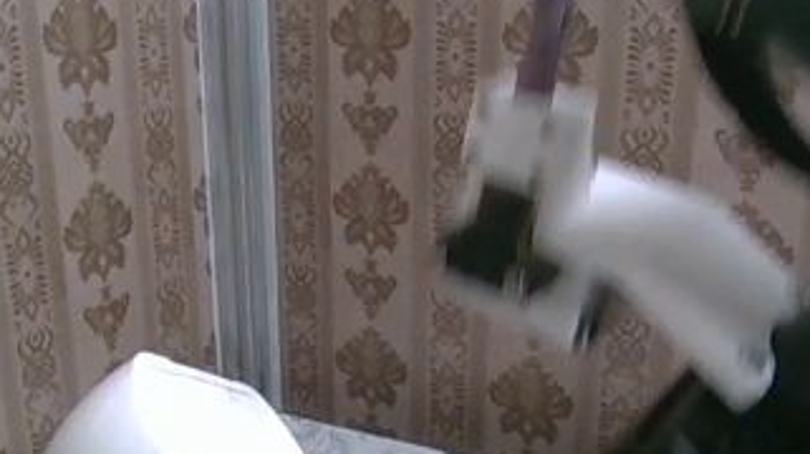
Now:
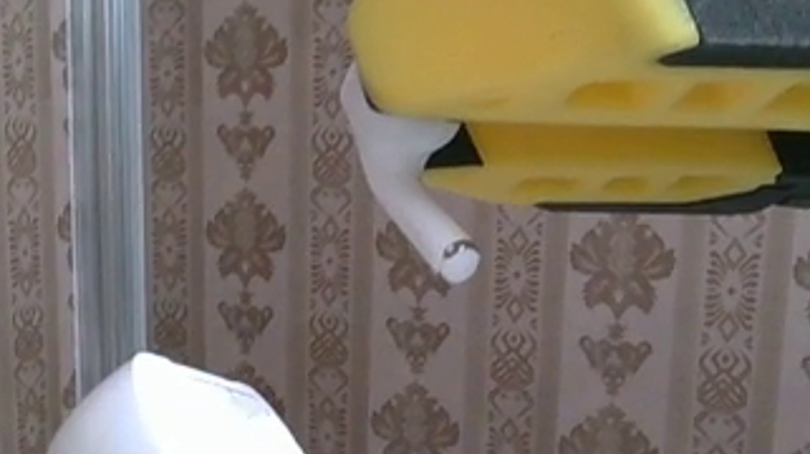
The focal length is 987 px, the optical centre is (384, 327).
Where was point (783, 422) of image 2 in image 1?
out of view
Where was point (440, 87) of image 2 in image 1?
moved
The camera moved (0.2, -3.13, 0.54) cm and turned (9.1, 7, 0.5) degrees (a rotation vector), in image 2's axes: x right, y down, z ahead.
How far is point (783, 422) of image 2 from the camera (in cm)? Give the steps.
In image 1: out of view, so can't triangulate
Estimated depth ≈ 62.8 cm
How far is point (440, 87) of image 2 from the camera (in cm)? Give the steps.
In image 1: it moved, so can't triangulate
Estimated depth ≈ 11.3 cm
